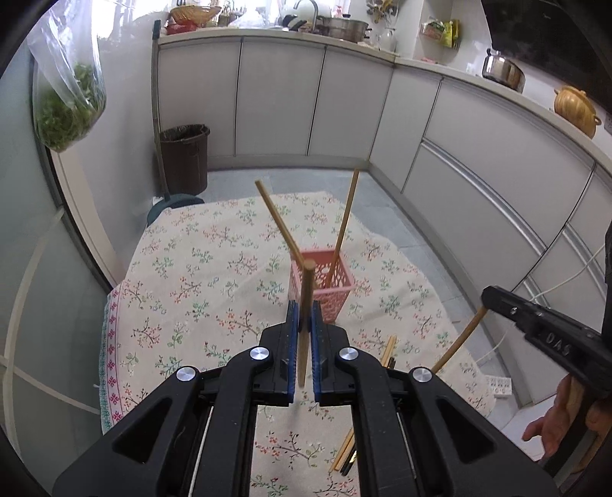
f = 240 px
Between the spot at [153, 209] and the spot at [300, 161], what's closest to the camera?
spot at [153, 209]
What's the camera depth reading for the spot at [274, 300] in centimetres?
38.7
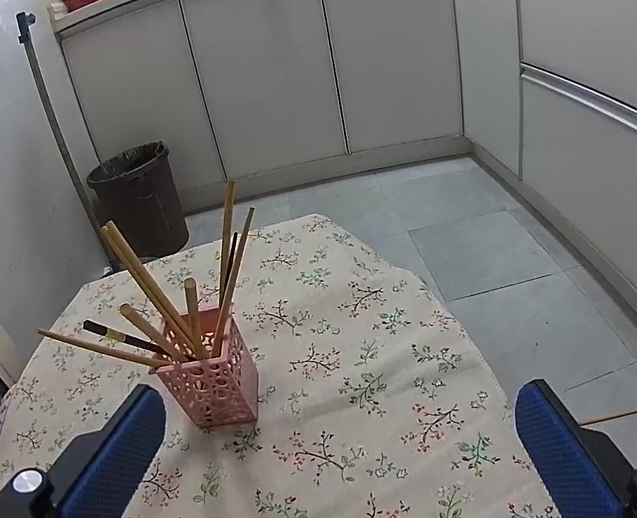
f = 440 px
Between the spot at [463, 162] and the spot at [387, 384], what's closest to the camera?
spot at [387, 384]
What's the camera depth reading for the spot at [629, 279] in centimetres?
68.1
